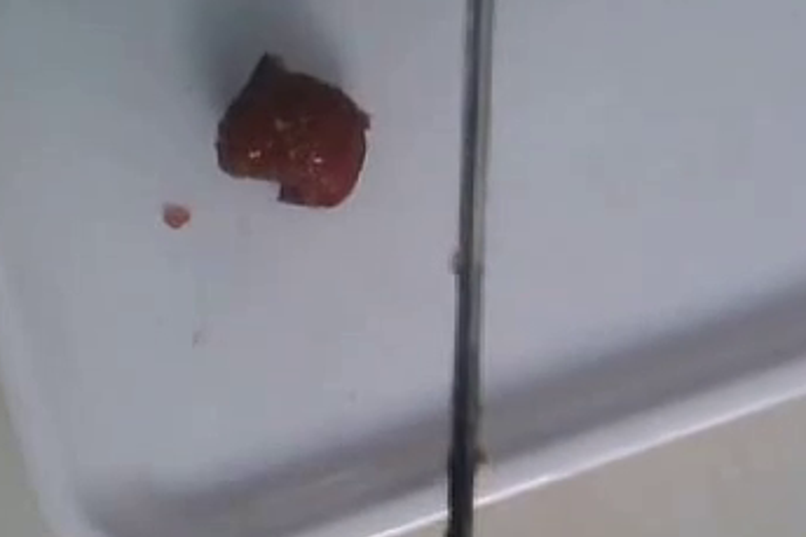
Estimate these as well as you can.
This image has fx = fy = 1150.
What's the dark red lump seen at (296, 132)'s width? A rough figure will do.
The dark red lump seen at (296, 132): about 1 in.
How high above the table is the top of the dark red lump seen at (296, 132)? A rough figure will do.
Its top is 1 in up.
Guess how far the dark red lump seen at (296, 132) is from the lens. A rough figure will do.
The depth is 8 in.
